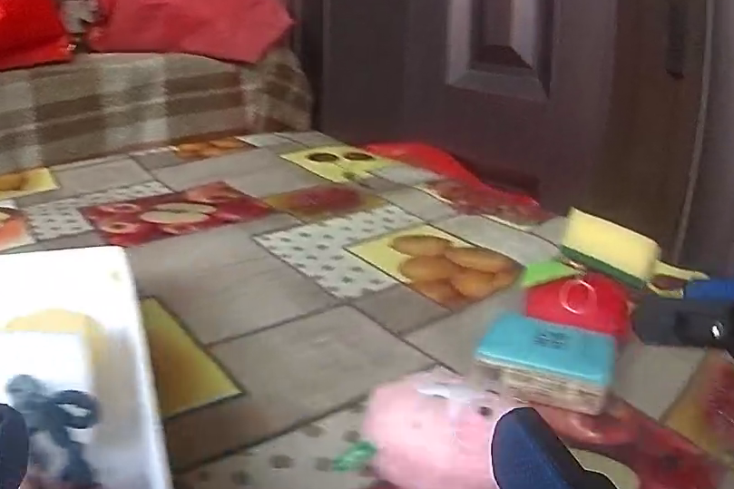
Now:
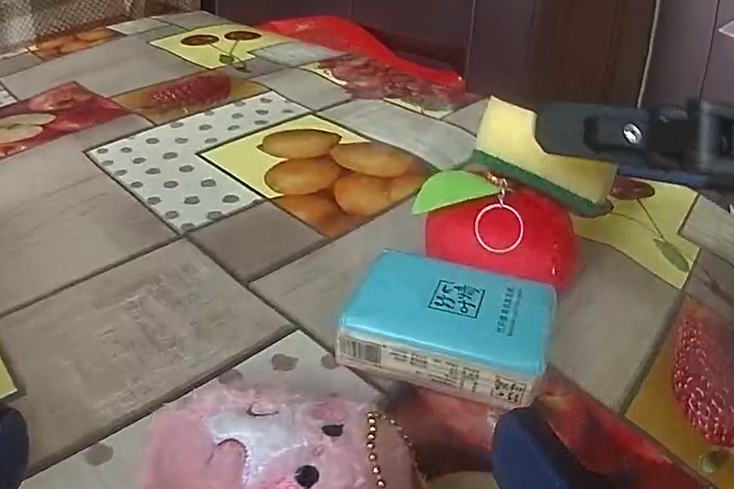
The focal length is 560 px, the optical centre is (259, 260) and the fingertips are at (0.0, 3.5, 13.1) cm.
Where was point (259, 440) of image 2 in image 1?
[453, 393]
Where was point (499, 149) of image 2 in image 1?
[580, 246]
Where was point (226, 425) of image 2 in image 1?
[429, 387]
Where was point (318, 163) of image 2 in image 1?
[438, 260]
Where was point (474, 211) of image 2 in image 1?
[560, 285]
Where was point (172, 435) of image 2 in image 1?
[386, 398]
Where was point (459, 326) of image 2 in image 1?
[554, 355]
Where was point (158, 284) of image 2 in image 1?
[334, 332]
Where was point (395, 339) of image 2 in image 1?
[512, 362]
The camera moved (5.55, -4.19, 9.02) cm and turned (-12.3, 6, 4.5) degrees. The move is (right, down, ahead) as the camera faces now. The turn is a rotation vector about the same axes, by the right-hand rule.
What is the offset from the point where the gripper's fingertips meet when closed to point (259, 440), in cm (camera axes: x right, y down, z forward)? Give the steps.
Same point in image 1: (453, 393)
Lens distortion: noticeable, but triangulation still works here
With the camera's turn undone = (453, 393) rotated by (12.3, -6, -4.5) degrees = (390, 256)
Disparity in y = 256 - 440 = -184 px
Pixels from centre = 256 - 260 = -4 px
Depth = (focal length * move down - pixels from centre * move ahead) / disparity = (560 * (-4.19) - (-4) * 9.02) / (-184) = (-2346.4 - (-36.08)) / (-184) = -2310.32 / (-184) = 12.6 cm
Right of the camera: about 0.0 cm
Down from the camera: about 4.2 cm
From the fingertips = (right, down, depth) - fingertips = (0.0, 4.2, 12.6) - (0.0, 3.5, 13.1) = (0.0, 0.7, -0.5) cm
Between the fingers? yes
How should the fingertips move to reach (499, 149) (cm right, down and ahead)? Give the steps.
Same point in image 1: (580, 246)
Lens distortion: noticeable, but triangulation still works here
With the camera's turn undone = (580, 246) rotated by (12.3, -6, -4.5) degrees = (508, 104)
Disparity in y = 104 - 149 = -45 px
Pixels from centre = 104 - 260 = -156 px
Depth = (focal length * move down - pixels from centre * move ahead) / disparity = (560 * (-4.19) - (-156) * 9.02) / (-45) = (-2346.4 - (-1407.12)) / (-45) = -939.28 / (-45) = 20.9 cm
Right of the camera: about 9.7 cm
Down from the camera: about -4.5 cm
From the fingertips = (right, down, depth) - fingertips = (9.7, -4.5, 20.9) - (0.0, 3.5, 13.1) = (9.7, -8.0, 7.8) cm
Between the fingers? no
